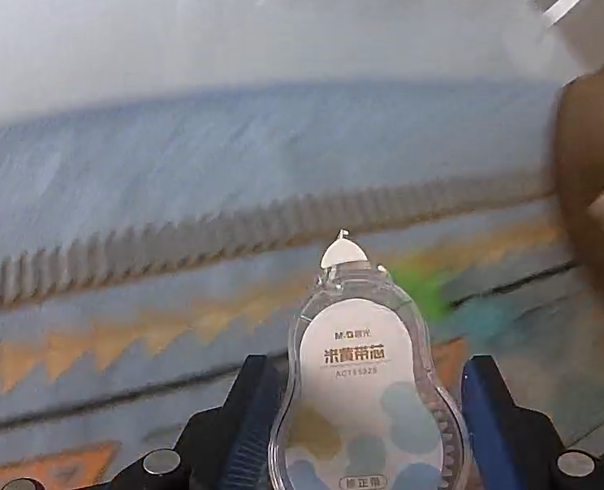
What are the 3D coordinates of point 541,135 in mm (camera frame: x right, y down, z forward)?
(205, -96, 390)

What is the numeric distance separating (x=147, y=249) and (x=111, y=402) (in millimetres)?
84

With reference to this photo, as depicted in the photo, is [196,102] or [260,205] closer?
[260,205]

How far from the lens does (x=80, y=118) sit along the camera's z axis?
292 millimetres

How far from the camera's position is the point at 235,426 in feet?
0.28

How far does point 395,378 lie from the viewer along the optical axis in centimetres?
11.0

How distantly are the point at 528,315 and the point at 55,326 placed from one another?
27.3 centimetres

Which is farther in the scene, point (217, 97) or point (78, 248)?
point (217, 97)

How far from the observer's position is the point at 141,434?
0.691 ft

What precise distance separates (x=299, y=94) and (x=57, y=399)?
9.92 inches

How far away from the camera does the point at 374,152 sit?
1.087ft

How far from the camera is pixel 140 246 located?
259 mm

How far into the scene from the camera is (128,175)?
280 millimetres

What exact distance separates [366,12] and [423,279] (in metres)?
0.29

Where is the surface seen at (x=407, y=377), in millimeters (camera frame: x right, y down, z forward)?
(24, 31, 110)

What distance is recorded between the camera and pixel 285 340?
0.821ft

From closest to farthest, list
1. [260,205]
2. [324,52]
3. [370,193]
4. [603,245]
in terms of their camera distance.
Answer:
[260,205]
[370,193]
[603,245]
[324,52]
